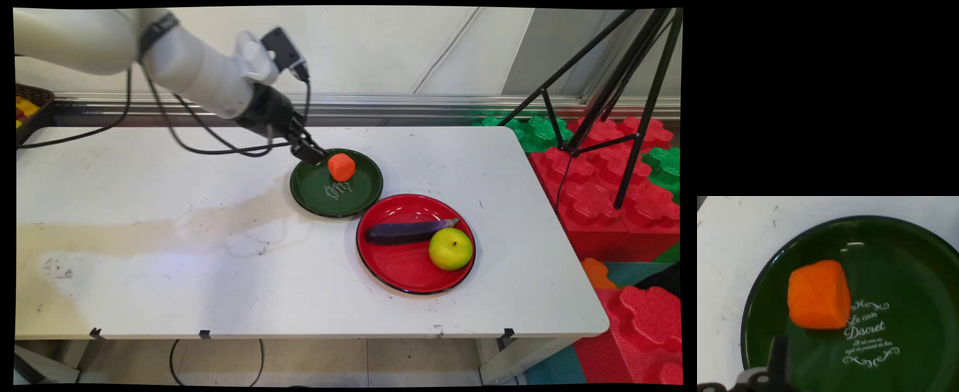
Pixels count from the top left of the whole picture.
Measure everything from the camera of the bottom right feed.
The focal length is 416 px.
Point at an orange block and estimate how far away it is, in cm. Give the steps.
Location: (819, 294)
Edges: (819, 261), (819, 329)
Apparent size = 329 - 261 = 68 px
Actual size: about 6.3 cm
Depth = focal length * actual size / apparent size = 416 * 6.3 / 68 = 38.5 cm
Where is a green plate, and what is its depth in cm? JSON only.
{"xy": [927, 280], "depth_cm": 40.0}
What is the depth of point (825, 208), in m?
0.466
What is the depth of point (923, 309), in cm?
39.4
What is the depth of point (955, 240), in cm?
41.6
